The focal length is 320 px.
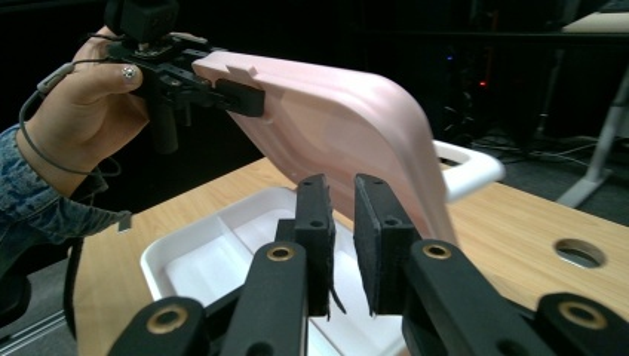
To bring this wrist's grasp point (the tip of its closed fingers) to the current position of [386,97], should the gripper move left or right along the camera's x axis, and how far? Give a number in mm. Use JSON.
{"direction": "right", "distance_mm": 28}

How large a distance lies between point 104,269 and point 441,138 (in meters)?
1.724

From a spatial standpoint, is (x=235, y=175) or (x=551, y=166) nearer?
(x=235, y=175)

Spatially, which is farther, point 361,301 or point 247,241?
point 247,241

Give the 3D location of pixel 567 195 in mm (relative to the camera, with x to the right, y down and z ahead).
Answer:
(1122, 77, 1415)

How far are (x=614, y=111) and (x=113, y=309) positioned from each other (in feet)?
5.856

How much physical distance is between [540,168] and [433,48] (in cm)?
83.5

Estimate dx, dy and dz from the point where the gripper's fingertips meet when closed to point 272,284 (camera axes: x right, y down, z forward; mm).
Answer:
(-16, 13, -53)

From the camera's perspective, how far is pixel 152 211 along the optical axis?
0.598 metres

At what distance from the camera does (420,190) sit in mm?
170

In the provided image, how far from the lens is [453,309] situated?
52mm

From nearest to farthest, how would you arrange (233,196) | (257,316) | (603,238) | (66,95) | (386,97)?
(257,316)
(386,97)
(66,95)
(603,238)
(233,196)

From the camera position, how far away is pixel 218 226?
328mm

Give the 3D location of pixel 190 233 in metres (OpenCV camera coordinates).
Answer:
(-0.120, 0.054, 0.314)

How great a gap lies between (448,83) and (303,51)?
0.799m

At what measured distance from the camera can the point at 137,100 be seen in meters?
0.282

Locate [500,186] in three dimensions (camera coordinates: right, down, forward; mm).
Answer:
(301, 14, 517)

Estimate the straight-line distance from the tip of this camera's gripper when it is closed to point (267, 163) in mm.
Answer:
595

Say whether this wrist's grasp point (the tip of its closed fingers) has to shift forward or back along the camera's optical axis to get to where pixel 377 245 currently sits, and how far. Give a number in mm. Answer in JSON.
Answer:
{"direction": "back", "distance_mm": 37}

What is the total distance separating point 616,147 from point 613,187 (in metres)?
0.290

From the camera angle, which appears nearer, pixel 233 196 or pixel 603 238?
pixel 603 238

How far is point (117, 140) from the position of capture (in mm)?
290

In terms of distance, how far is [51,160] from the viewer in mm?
262

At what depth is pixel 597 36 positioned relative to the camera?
864 millimetres

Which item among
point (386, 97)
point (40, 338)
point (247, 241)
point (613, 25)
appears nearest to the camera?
point (386, 97)

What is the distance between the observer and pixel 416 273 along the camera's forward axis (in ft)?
0.217

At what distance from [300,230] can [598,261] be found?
455mm
